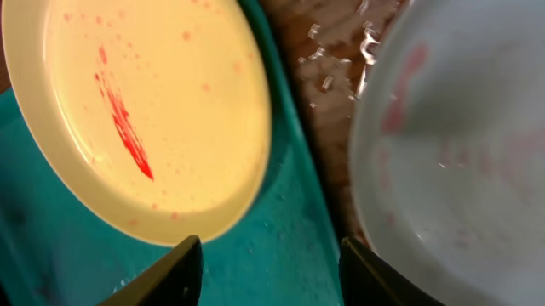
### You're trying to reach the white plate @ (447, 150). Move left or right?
right

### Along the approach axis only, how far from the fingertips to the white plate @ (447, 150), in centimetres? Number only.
4.3

